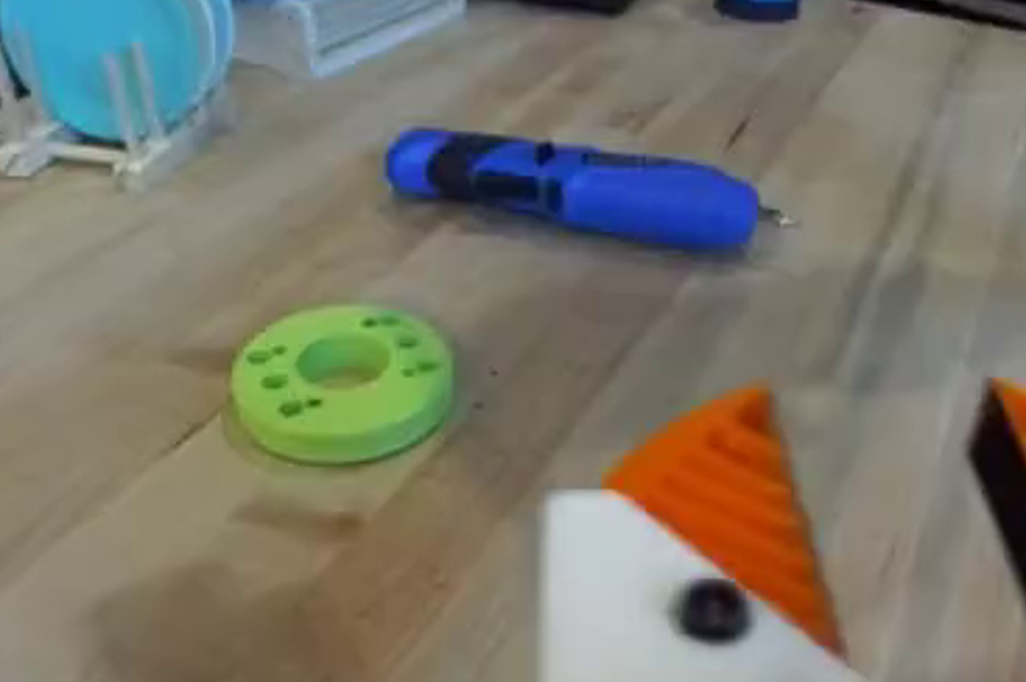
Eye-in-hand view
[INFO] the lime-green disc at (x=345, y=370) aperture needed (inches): 3.4
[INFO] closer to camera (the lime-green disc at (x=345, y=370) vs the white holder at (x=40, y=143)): lime-green disc
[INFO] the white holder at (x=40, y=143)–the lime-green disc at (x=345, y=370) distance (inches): 11.3
